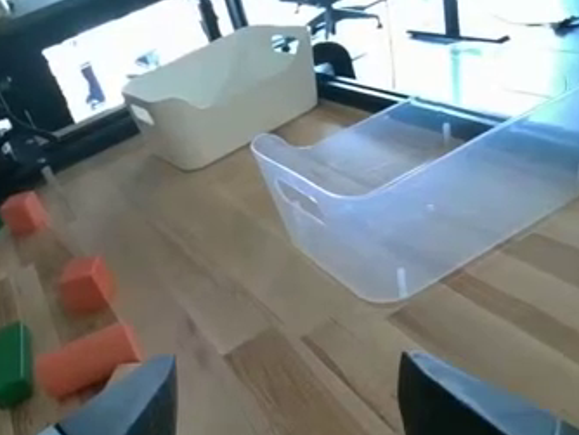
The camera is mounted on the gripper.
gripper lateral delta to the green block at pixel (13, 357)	16.6 centimetres to the left
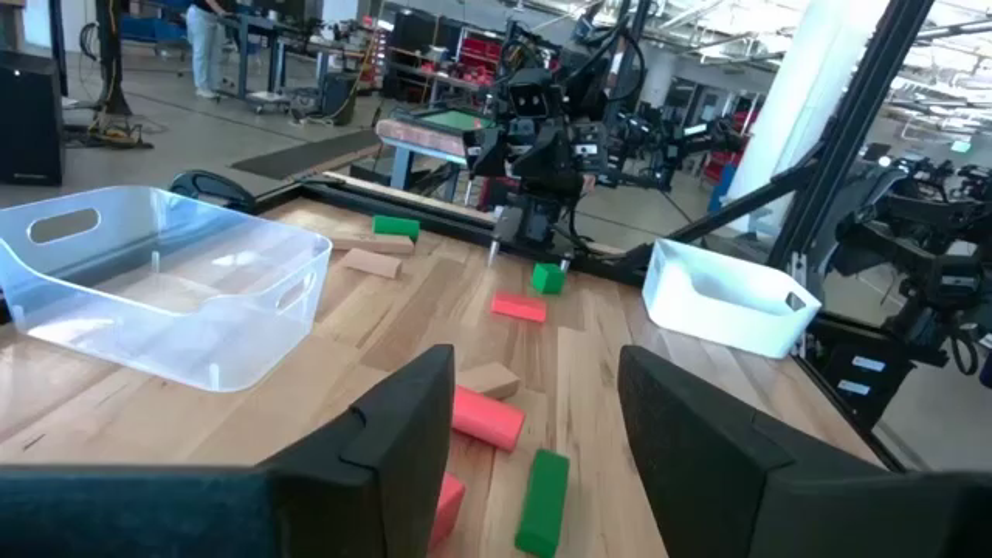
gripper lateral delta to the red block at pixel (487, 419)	1.9 centimetres to the left
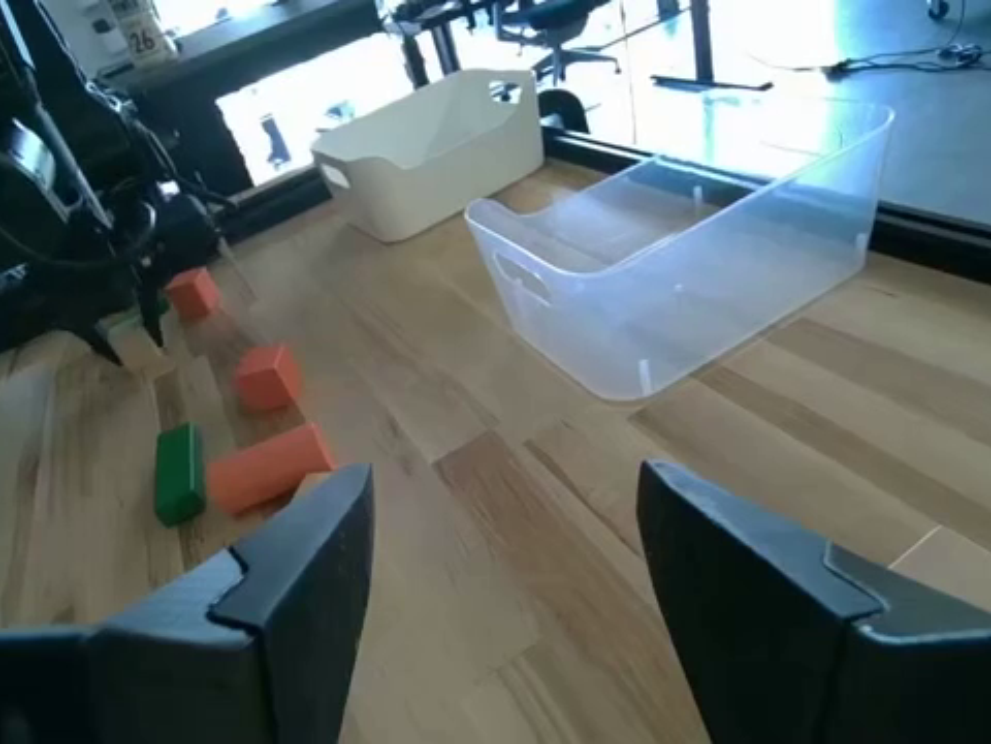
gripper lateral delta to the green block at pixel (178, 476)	16.3 centimetres to the left
